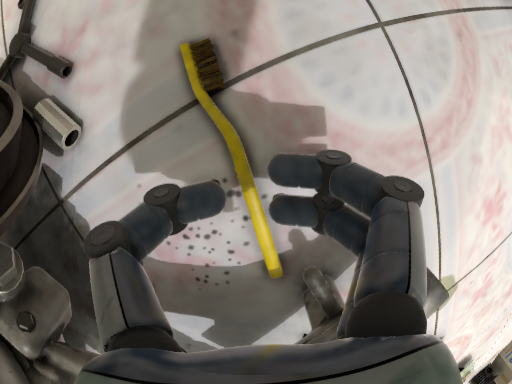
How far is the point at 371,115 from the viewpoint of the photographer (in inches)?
5.68

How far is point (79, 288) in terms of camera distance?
0.622 ft

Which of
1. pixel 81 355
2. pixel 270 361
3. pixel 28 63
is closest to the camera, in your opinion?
pixel 270 361

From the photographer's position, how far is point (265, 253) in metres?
0.162

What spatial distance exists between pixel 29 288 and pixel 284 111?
206 mm

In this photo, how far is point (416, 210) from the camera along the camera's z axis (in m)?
0.062

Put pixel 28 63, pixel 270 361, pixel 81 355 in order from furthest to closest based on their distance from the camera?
pixel 28 63, pixel 81 355, pixel 270 361

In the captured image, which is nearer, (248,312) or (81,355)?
(81,355)

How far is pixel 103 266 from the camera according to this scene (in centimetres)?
6.2

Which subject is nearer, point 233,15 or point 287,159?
point 287,159

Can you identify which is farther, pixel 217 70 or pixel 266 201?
pixel 266 201

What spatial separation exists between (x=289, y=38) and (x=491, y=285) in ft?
1.487

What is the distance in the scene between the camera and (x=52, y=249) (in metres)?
0.174

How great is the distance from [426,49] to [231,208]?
0.661 ft

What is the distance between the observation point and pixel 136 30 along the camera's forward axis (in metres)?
0.121

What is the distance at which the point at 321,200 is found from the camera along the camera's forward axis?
109 mm

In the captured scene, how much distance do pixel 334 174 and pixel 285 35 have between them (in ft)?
0.336

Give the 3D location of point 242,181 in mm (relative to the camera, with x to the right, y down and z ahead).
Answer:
(-9, -7, 147)

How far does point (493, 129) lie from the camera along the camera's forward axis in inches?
5.69

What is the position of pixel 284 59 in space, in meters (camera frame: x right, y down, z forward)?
(0.018, -0.086, 0.133)

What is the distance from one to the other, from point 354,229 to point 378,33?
0.142 metres

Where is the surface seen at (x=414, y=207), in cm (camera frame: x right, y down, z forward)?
(5.1, 0.5, 6.3)

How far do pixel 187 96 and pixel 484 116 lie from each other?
26.9 centimetres
